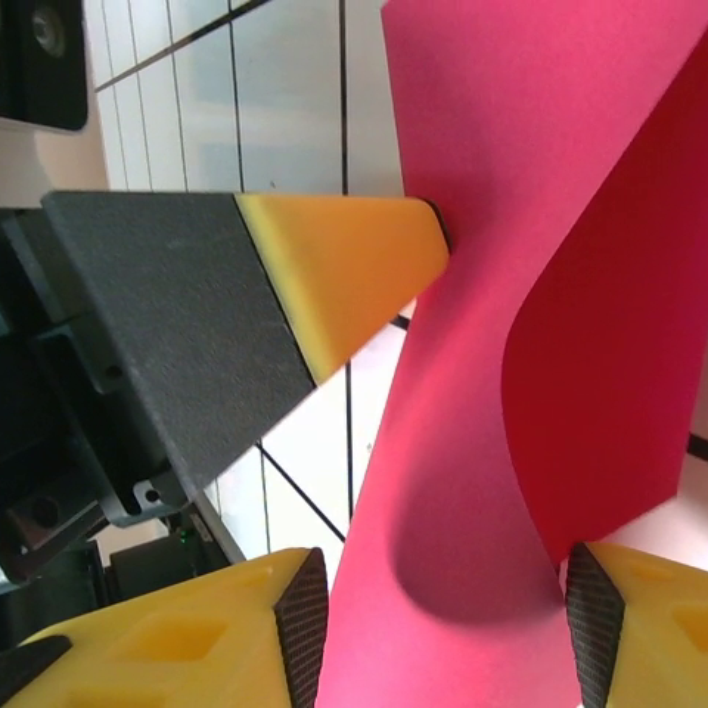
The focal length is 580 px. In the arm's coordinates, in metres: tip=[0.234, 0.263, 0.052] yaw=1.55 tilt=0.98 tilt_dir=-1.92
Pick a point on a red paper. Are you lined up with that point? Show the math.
Red paper: at (568, 143)
Where the gripper would land if it went straight down: (564, 527)
Error right in the picture ≈ -0.009 m
Error up in the picture ≈ 0.070 m
Picture right, in the arm's axes = (cos(yaw), sin(yaw)) = (cos(1.55), sin(1.55)) = (0.021, 1.000)
Picture up, in the arm's axes = (-sin(yaw), cos(yaw)) = (-1.000, 0.021)
Move = error right × picture right + error up × picture up = -0.009 × (0.021, 1.000) + 0.070 × (-1.000, 0.021) = (-0.070, -0.008) m
New position = tip + move = (0.234, 0.263) + (-0.070, -0.008) = (0.164, 0.255) m
Distance to move = √((-0.070)² + (-0.008)²) = 0.070 m
Lined up (within 0.02 m)? 0.070 ≥ 0.02, so no
